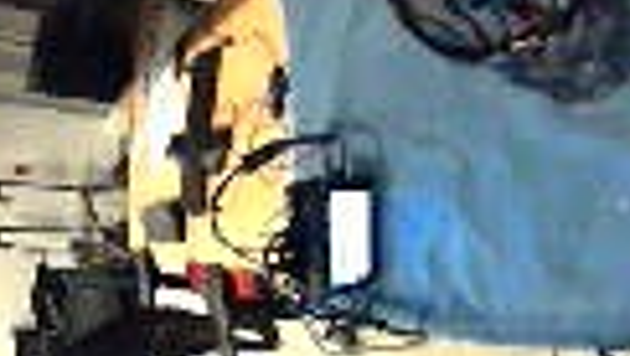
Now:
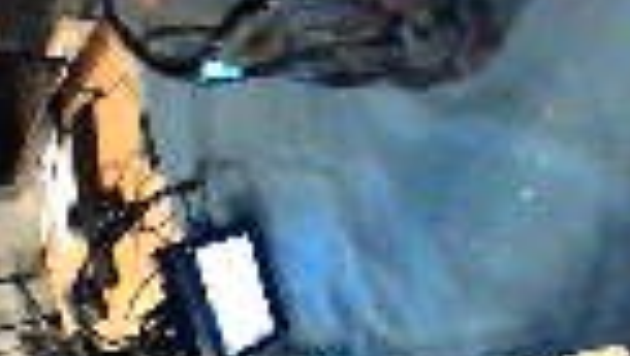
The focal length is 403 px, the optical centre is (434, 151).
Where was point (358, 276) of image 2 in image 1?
[459, 245]
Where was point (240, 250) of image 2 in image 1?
[358, 201]
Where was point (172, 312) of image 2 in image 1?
[295, 239]
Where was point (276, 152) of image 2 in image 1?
[411, 127]
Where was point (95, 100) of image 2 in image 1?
[223, 46]
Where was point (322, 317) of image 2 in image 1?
[416, 273]
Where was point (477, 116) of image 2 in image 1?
[594, 135]
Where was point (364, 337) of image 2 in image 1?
[449, 298]
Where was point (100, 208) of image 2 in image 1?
[204, 144]
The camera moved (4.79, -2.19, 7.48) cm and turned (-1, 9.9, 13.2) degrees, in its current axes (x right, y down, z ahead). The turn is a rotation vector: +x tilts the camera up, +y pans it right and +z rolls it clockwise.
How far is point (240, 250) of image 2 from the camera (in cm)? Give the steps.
Same point in image 1: (358, 201)
Lens distortion: too large to triangulate
Estimated depth ≈ 38.9 cm
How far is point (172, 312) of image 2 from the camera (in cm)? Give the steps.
Same point in image 1: (295, 239)
Lens distortion: too large to triangulate
Estimated depth ≈ 32.6 cm
